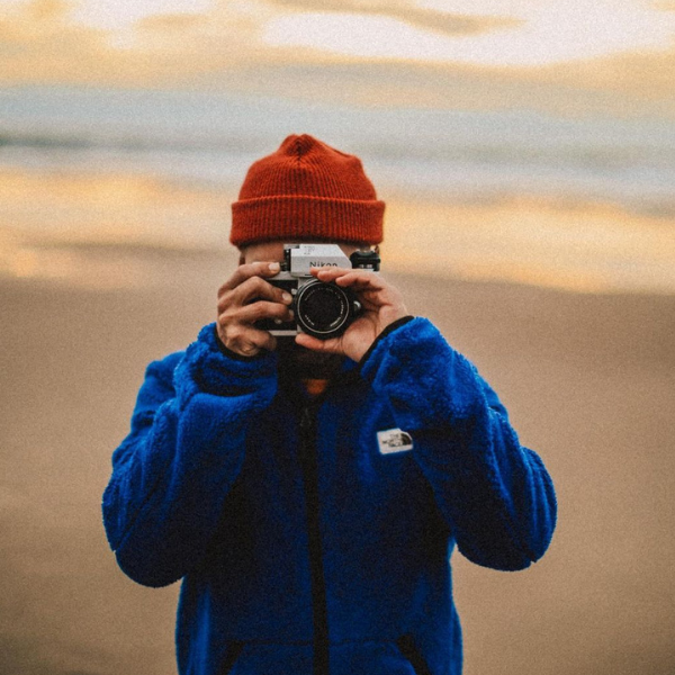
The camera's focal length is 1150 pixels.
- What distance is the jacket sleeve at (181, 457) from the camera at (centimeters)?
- 131.6 centimeters.
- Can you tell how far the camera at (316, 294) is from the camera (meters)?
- 1.379 meters.
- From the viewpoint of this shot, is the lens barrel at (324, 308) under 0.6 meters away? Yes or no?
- No.
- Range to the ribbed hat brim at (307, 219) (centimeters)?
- 146.7 centimeters.
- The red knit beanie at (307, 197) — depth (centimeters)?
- 146.7 centimeters.
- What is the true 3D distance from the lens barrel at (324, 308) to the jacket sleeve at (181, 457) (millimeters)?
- 245 millimeters.
